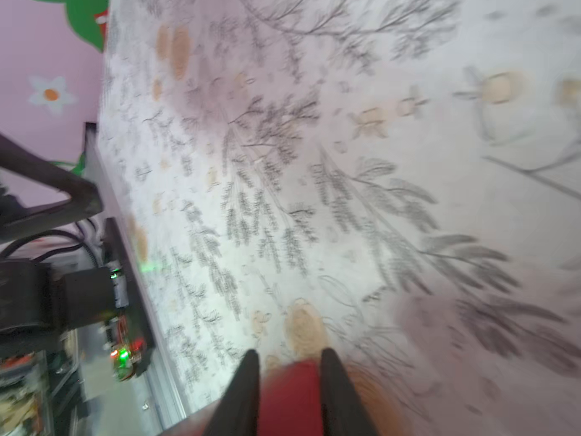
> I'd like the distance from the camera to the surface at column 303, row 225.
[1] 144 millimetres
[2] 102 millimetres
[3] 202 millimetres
1
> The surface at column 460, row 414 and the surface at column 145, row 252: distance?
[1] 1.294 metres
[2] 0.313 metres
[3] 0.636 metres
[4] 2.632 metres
2
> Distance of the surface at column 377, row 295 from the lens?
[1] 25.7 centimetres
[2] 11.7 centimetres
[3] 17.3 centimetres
2
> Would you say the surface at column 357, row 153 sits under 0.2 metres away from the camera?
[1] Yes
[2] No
1
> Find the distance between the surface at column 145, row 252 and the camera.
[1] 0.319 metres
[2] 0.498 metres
1
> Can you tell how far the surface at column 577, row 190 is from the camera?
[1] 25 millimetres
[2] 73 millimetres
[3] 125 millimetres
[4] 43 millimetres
2
